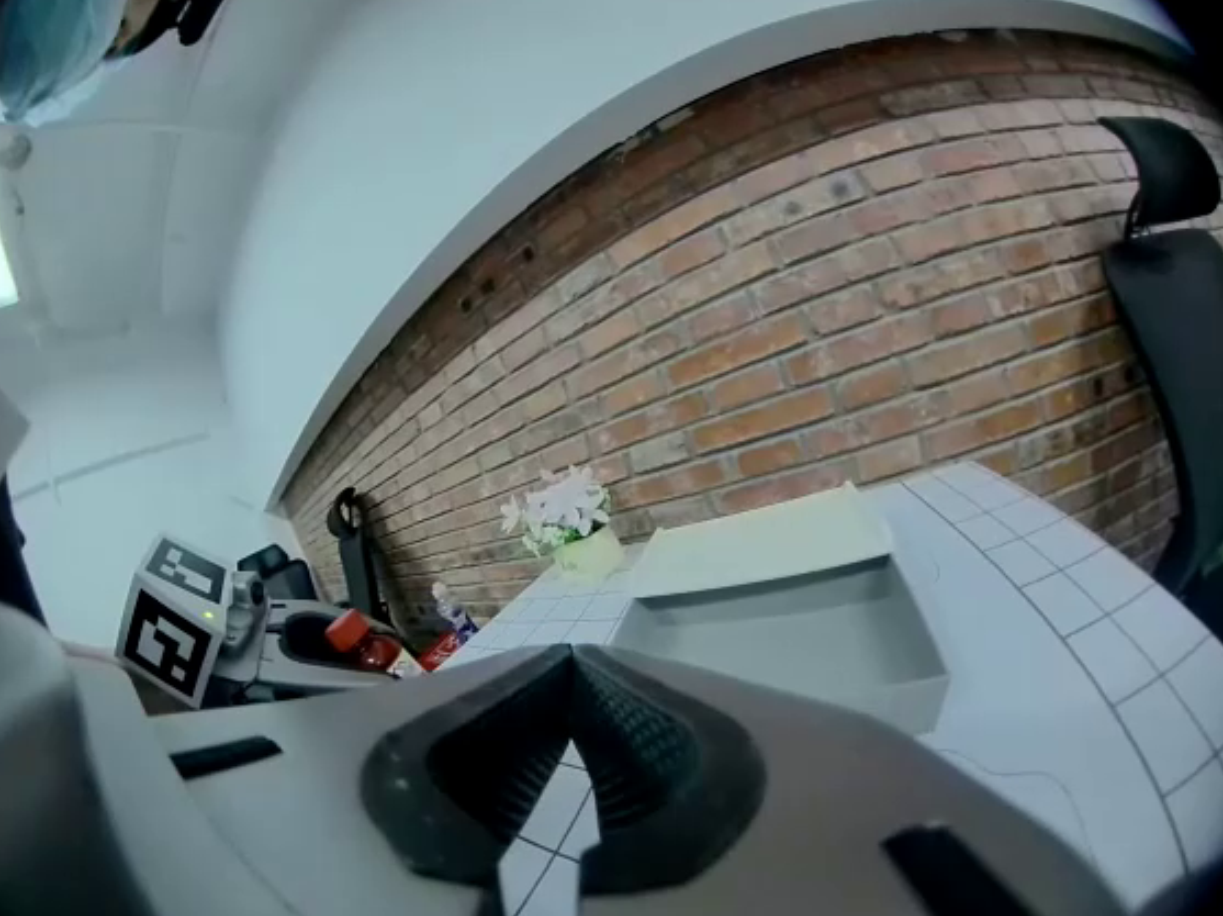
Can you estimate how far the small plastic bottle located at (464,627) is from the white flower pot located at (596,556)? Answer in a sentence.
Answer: The straight-line distance between the white flower pot located at (596,556) and the small plastic bottle located at (464,627) is 565 millimetres.
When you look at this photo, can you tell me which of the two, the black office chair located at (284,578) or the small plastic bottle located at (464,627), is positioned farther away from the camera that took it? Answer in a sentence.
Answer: Between the black office chair located at (284,578) and the small plastic bottle located at (464,627), the more distant from the lens is the black office chair.
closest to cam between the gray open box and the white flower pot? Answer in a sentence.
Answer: Of the two, the gray open box and the white flower pot, the one nearest the camera is the gray open box.
